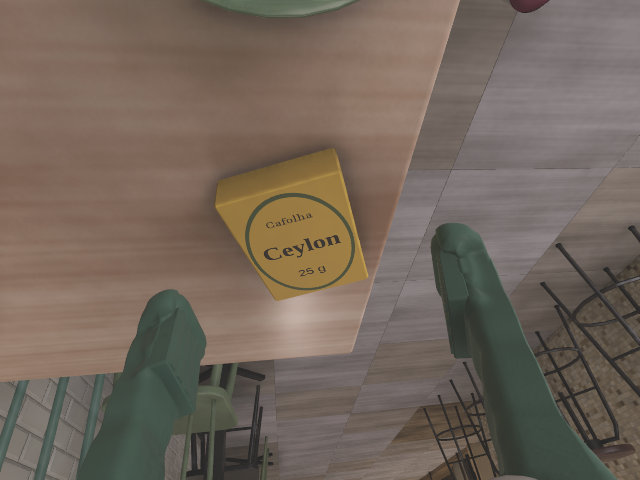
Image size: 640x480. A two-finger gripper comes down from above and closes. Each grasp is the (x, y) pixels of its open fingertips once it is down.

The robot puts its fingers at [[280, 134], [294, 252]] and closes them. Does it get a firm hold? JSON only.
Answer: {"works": false, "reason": "finger_hits_object"}

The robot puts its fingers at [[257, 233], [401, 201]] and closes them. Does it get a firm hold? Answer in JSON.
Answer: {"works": false, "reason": "finger_hits_object"}

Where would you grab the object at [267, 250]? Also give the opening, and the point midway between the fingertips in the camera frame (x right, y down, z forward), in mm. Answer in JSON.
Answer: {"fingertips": [[230, 246], [372, 207]], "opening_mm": 83, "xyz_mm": [-11, -7, 196]}

